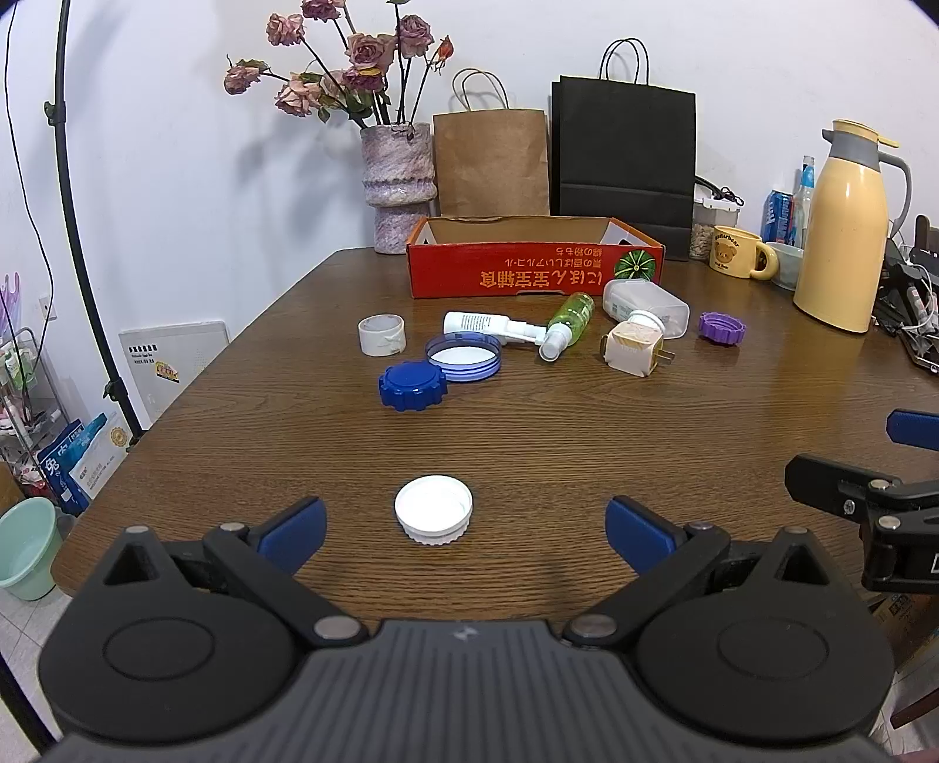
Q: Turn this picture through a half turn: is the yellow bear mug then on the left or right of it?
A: left
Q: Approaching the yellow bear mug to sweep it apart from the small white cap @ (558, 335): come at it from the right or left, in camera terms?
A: left
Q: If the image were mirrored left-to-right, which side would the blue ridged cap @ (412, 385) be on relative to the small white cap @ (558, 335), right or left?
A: right
